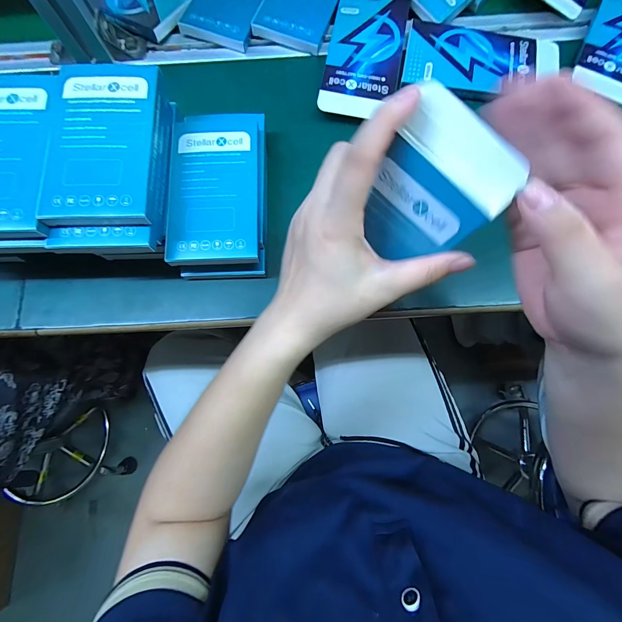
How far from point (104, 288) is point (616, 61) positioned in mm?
569

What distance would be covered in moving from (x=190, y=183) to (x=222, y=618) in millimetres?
311

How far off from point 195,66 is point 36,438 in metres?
0.61

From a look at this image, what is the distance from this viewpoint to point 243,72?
346 mm

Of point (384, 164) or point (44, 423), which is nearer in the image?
point (384, 164)

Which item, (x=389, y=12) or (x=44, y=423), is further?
(x=44, y=423)

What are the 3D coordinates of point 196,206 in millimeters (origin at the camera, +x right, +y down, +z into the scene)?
(-98, -89, 266)

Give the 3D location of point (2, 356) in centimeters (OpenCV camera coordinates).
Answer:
(-46.0, 6.9, 46.2)

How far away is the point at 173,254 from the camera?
0.861 feet

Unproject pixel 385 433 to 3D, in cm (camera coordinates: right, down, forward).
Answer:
(11.0, 18.1, 46.0)

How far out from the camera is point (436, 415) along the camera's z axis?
1.520ft

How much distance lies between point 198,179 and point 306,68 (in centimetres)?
19.6

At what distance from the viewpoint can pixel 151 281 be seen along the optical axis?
0.31 metres

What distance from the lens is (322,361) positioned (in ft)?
1.76

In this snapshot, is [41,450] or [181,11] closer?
[181,11]

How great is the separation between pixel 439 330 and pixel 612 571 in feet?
2.73

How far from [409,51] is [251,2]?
18.5cm

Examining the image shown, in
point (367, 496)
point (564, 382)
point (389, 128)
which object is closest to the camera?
point (389, 128)

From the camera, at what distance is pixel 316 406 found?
1.895 ft

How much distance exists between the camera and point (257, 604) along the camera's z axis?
19.2 centimetres

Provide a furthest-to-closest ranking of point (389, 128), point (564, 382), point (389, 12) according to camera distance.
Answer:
point (389, 12), point (564, 382), point (389, 128)

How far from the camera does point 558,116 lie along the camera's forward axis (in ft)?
0.49

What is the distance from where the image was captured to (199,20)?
343mm
